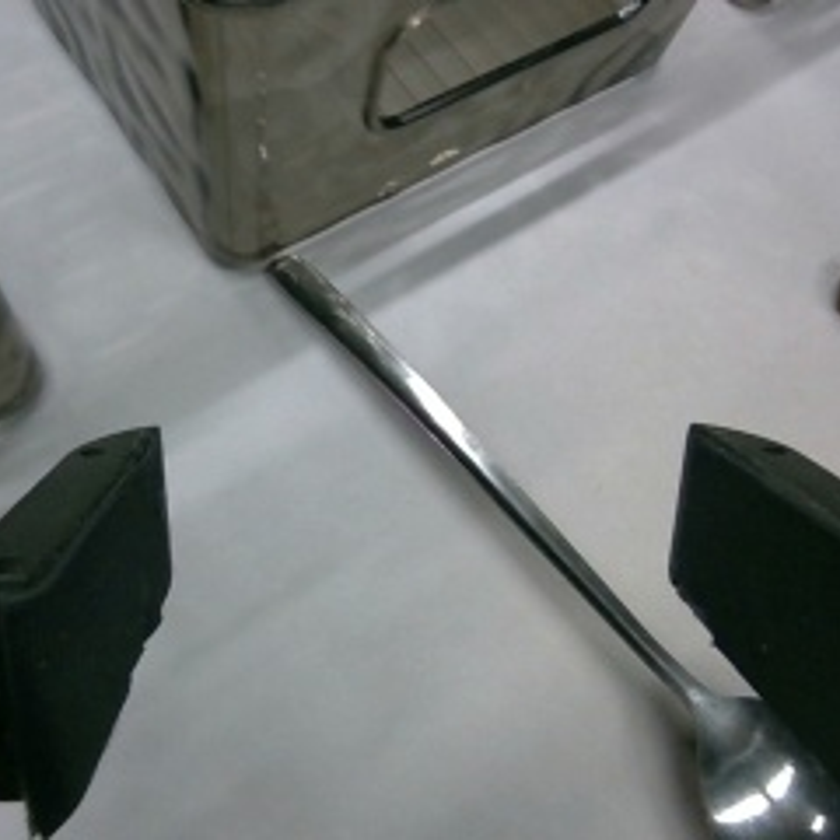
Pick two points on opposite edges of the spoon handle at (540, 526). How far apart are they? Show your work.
True span ≈ 13.4 cm
Endpoints: (282, 258), (702, 694)
Span in pixels = √((702 - 282)² + (694 - 258)²) = 605 px
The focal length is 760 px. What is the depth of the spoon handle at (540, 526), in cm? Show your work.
Distance = focal length · true span / span in pixels = 760 · 13.4 / 605 = 16.8 cm
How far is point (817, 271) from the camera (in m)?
0.204
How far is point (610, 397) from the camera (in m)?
0.183
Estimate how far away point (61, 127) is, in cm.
19.0
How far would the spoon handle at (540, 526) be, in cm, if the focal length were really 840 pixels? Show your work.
Distance = focal length · true span / span in pixels = 840 · 13.4 / 605 = 18.6 cm
